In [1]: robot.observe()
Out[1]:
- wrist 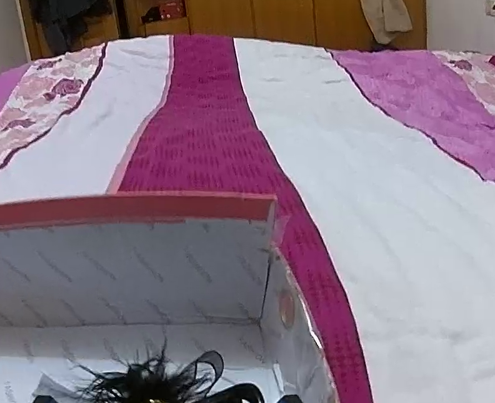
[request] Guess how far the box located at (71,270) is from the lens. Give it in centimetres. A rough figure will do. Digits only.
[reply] 19
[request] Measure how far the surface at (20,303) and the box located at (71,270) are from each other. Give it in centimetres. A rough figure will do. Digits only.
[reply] 5
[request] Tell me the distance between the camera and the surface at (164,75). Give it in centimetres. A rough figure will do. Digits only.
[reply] 96
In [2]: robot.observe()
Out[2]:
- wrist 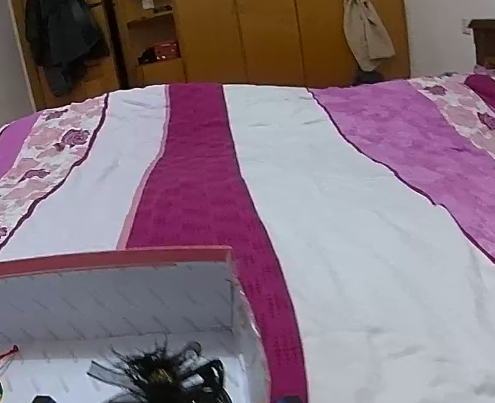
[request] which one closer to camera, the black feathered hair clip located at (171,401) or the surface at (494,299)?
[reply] black feathered hair clip located at (171,401)
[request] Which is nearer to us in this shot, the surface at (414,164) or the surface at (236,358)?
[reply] surface at (236,358)
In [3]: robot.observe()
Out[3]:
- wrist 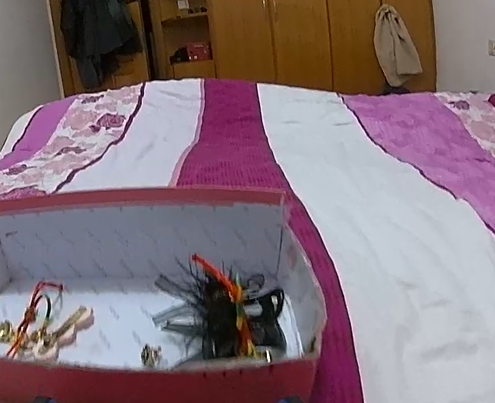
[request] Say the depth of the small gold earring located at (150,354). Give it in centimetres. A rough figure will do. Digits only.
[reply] 23
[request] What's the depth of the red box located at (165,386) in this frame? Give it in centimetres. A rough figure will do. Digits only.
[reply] 18
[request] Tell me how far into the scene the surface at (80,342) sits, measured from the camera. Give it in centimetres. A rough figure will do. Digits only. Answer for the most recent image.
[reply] 25
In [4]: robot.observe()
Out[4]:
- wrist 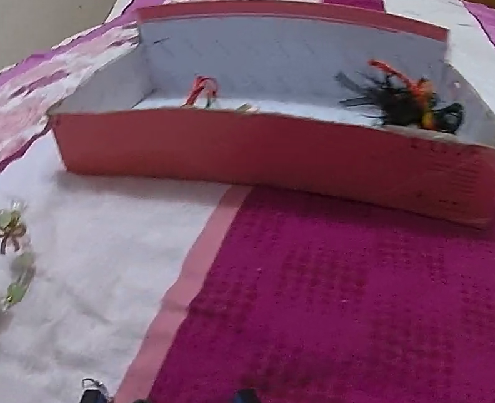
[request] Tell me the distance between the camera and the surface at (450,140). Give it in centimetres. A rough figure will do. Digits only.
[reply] 17
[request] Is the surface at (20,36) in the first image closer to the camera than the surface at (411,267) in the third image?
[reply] No
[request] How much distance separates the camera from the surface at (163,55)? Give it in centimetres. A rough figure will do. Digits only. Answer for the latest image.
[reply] 34
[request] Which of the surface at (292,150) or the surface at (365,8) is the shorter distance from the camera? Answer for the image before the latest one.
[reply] surface at (292,150)
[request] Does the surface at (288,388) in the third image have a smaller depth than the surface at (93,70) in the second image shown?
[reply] Yes
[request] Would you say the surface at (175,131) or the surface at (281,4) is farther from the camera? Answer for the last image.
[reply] surface at (281,4)
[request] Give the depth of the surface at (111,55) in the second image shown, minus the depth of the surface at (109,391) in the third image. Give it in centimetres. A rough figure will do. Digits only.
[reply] 255
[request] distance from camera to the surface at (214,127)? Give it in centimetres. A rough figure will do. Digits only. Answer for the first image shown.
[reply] 58
